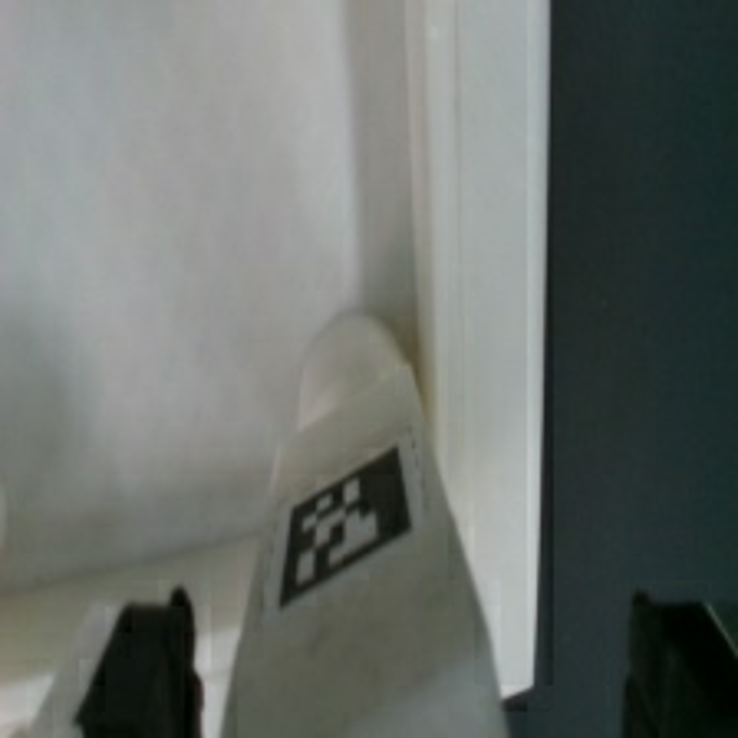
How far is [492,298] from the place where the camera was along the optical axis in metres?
0.12

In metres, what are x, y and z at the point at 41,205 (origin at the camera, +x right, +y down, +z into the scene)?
(-0.083, -0.022, 0.131)

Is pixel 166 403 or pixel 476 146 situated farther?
pixel 166 403

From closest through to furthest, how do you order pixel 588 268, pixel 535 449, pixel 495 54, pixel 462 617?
pixel 462 617 → pixel 495 54 → pixel 535 449 → pixel 588 268

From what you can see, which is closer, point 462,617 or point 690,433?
point 462,617

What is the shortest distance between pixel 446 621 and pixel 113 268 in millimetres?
111

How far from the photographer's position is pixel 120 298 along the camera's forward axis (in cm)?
13.7

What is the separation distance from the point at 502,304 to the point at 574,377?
52mm

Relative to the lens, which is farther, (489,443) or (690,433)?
(690,433)

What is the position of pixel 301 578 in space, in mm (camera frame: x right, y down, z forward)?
(-11, 18, 76)

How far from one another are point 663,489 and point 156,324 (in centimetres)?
16.3

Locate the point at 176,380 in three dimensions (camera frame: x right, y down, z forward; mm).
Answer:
(-55, 3, 144)

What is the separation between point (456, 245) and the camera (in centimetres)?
12.1

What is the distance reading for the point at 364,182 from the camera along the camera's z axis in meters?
0.14

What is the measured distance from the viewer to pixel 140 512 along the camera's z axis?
150 mm

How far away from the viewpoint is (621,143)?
0.15 metres

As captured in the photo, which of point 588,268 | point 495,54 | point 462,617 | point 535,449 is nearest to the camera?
point 462,617

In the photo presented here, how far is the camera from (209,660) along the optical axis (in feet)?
0.45

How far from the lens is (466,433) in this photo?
13.1 cm

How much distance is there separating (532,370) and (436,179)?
3.7 cm

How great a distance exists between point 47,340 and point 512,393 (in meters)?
0.12

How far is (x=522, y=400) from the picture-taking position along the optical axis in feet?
0.43

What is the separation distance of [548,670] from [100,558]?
0.15 meters
